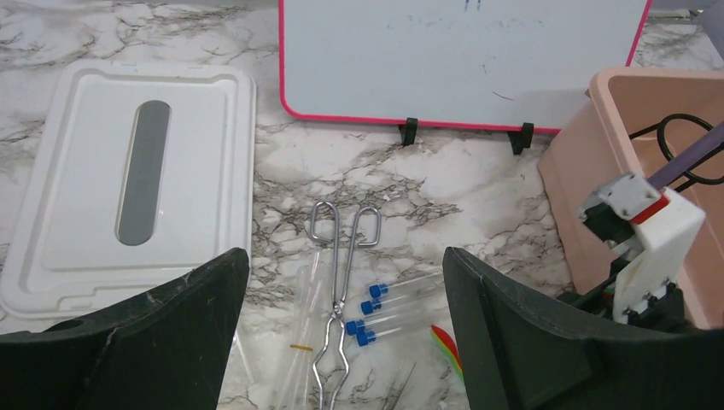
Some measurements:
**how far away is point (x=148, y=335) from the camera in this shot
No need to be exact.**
0.08 meters

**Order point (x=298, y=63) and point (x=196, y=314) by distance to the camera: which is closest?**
Point (x=196, y=314)

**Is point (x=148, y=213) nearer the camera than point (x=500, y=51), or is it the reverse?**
Point (x=148, y=213)

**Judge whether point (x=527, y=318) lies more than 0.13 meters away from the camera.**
Nope

